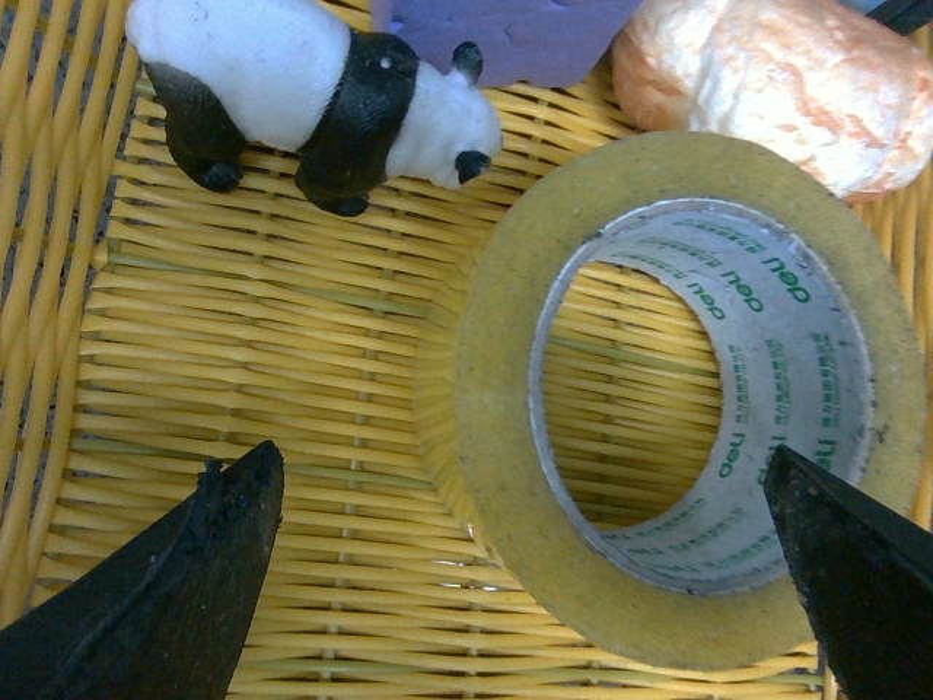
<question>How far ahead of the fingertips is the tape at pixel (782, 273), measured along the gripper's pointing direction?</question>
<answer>Estimated 4.8 centimeters.</answer>
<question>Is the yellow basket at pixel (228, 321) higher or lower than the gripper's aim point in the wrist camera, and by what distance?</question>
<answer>0.3 centimeters up in the tool frame.</answer>
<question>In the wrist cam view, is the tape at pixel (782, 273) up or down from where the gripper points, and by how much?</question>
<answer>Moving 1.7 centimeters up aligns it.</answer>
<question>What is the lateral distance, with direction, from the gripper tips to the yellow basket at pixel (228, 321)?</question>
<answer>Roughly 6.9 centimeters left for the yellow basket at pixel (228, 321).</answer>
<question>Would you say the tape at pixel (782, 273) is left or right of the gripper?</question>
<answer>Right, I think.</answer>
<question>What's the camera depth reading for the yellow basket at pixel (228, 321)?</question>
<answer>The camera is 14.3 centimeters from the yellow basket at pixel (228, 321).</answer>
